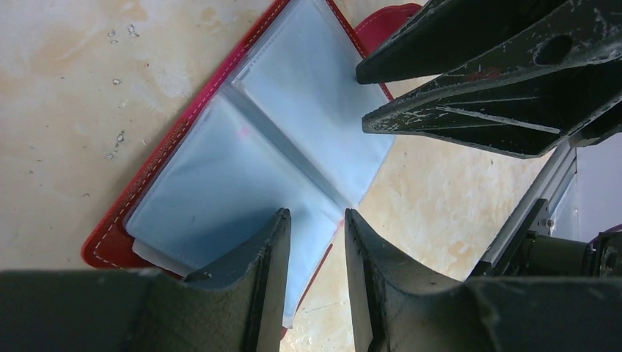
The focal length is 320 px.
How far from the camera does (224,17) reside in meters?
0.133

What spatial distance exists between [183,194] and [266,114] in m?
0.047

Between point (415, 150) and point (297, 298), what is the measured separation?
5.46 inches

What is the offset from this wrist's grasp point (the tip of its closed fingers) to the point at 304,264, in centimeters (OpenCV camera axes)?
(-0.6, 2.5, 1.0)

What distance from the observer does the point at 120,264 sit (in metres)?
0.109

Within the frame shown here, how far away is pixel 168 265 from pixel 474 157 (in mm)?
281

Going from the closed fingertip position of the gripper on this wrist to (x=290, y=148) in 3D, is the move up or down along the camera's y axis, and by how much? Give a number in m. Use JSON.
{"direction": "up", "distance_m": 0.032}

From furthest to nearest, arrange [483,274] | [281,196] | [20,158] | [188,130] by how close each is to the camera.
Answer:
1. [483,274]
2. [281,196]
3. [188,130]
4. [20,158]

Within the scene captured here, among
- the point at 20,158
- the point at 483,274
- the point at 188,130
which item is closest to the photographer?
the point at 20,158

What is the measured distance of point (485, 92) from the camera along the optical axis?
12.3cm

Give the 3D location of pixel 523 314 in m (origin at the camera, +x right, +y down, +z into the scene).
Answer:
(0.020, 0.014, 0.031)

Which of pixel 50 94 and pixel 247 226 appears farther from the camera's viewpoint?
pixel 247 226

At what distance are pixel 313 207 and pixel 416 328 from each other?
11.2cm

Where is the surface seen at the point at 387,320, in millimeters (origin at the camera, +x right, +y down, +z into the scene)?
(14, 28, 60)

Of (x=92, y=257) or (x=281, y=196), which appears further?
(x=281, y=196)

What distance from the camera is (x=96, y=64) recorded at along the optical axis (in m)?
0.105

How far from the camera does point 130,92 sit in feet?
0.368

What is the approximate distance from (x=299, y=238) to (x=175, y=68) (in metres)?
0.093

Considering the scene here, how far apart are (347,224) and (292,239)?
35 mm

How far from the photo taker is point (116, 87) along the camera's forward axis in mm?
109

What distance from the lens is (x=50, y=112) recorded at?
0.098 m

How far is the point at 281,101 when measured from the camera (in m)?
0.138

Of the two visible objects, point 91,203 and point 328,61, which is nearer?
point 91,203

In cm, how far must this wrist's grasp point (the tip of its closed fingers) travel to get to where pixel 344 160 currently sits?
3.5

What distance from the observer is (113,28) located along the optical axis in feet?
0.352

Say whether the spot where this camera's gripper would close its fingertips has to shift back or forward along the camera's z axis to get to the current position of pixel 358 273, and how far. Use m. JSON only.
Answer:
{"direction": "back", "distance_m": 0.050}

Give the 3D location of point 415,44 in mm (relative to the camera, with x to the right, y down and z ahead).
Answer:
(44, -58, 140)
